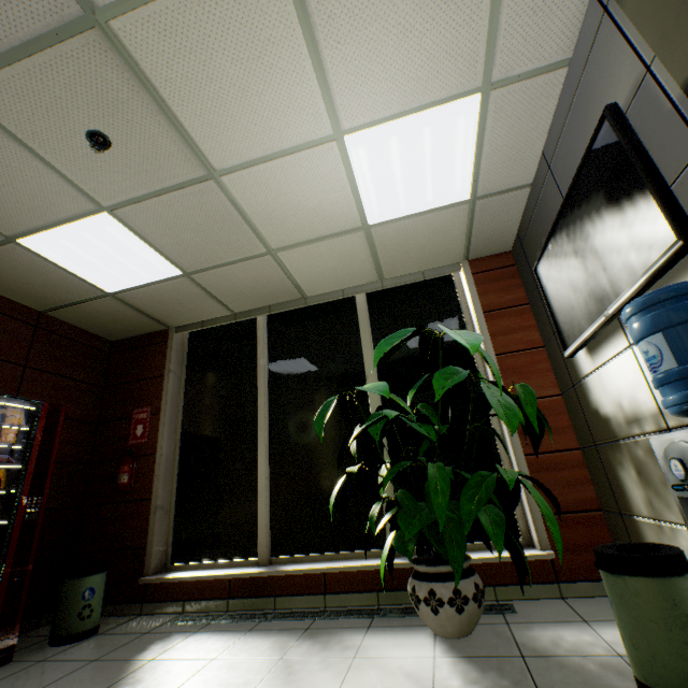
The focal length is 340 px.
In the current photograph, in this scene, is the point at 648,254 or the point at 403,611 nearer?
the point at 648,254

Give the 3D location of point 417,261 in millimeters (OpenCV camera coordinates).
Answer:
(845, -944, 3947)

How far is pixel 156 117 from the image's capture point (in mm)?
2203

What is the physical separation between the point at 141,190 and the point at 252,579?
3685 millimetres

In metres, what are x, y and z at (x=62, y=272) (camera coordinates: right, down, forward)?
(-2.86, -0.73, 3.50)

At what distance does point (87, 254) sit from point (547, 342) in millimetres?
4531

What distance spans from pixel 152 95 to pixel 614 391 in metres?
3.55

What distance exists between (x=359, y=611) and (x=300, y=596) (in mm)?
648

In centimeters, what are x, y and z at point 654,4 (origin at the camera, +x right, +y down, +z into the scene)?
(130, -142, 144)

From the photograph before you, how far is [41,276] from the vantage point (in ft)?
11.6

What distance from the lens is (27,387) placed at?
384 cm

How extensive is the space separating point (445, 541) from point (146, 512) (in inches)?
135

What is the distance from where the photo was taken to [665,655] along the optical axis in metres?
1.46

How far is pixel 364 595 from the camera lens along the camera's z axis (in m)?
3.12

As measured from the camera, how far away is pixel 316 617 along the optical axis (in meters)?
2.87

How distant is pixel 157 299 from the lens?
4.12 meters

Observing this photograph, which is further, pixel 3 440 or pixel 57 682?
pixel 3 440

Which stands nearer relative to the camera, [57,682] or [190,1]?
[190,1]

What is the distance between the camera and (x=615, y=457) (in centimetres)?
252

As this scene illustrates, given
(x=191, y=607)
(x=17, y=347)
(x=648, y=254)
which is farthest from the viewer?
(x=17, y=347)

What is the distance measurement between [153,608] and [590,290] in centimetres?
488

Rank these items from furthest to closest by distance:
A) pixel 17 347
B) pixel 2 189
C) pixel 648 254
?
pixel 17 347 > pixel 2 189 > pixel 648 254

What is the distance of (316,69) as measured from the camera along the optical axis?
2053mm
